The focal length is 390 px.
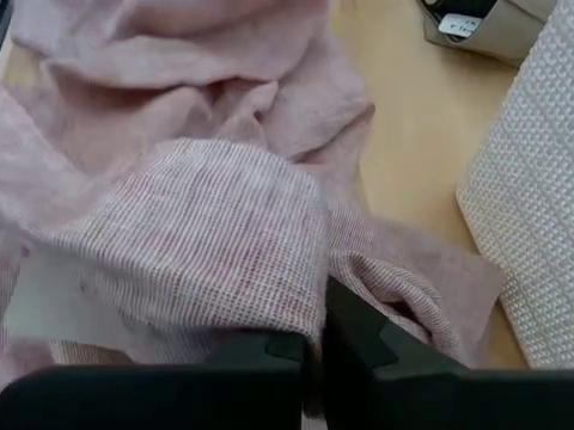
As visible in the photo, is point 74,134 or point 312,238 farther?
point 74,134

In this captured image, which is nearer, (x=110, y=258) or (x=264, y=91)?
(x=110, y=258)

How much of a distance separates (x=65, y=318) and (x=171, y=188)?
54 millimetres

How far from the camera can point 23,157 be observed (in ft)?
0.515

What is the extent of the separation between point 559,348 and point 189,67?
26.0cm

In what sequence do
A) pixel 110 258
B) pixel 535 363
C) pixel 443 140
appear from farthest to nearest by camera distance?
pixel 443 140 → pixel 535 363 → pixel 110 258

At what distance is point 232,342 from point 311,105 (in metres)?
0.227

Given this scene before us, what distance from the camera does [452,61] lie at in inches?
13.11

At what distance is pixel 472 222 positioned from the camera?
24.4 cm

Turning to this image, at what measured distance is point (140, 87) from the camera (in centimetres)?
24.5

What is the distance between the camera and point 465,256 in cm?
22.1

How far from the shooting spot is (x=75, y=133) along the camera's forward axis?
0.779ft

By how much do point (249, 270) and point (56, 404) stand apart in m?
0.049

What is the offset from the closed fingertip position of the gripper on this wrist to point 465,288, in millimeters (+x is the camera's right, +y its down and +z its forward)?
(91, 21, 105)

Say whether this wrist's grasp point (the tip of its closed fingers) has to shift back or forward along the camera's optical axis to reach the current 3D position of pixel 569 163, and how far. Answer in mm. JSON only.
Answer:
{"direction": "forward", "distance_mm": 54}

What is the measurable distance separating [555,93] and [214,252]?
163 mm

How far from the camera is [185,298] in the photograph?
0.257 ft

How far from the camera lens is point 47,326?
0.381ft

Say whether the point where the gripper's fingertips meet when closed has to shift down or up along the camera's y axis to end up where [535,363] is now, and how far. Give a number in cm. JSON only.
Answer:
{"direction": "down", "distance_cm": 5.9}

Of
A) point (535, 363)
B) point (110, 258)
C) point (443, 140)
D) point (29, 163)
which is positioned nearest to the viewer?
point (110, 258)

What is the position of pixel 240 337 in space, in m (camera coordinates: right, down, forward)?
(-0.008, 0.021, 0.066)

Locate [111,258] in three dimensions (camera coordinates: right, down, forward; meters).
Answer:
(-0.039, 0.010, 0.085)

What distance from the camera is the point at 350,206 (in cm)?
23.2

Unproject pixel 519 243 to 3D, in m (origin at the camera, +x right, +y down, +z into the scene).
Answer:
(0.120, 0.015, 0.204)

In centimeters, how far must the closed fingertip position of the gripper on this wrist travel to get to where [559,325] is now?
14.5

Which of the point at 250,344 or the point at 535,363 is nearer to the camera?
the point at 250,344
